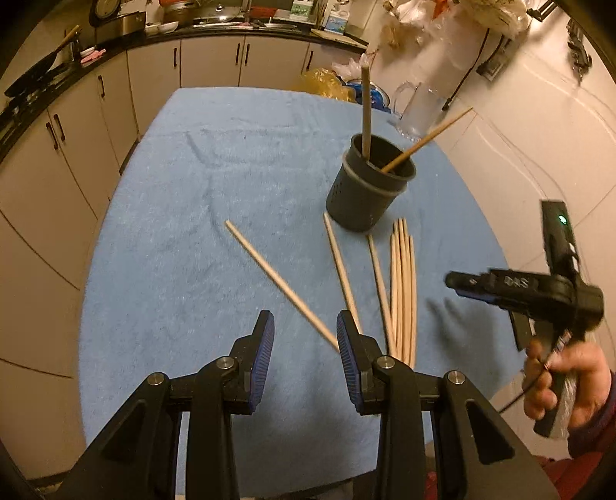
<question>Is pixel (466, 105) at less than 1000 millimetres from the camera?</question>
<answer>Yes.</answer>
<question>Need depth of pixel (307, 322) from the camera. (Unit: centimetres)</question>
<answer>Roughly 22.3 centimetres.</answer>
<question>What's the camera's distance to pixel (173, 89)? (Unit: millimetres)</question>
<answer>Roughly 1001 millimetres.</answer>
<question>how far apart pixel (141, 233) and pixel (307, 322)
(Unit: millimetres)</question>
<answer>Roughly 208 millimetres.</answer>
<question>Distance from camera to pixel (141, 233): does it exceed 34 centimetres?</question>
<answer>No.</answer>
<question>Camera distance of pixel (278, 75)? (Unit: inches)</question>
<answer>Roughly 43.5 inches.</answer>
